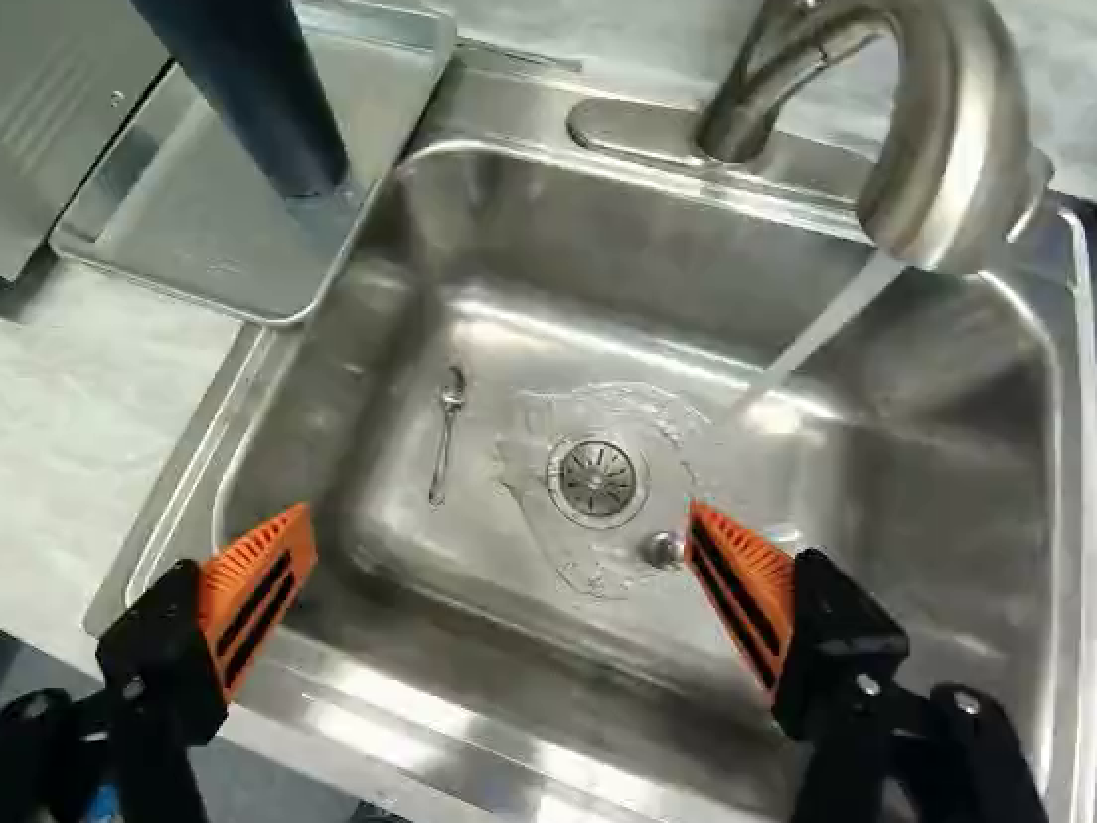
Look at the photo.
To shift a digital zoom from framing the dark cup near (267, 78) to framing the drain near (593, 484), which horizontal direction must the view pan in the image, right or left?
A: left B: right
B
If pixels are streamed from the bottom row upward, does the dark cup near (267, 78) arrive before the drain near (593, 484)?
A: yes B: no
B
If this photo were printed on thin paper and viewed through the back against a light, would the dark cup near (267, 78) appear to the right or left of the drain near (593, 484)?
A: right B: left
A
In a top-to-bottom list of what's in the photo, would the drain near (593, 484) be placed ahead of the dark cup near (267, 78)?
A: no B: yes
A
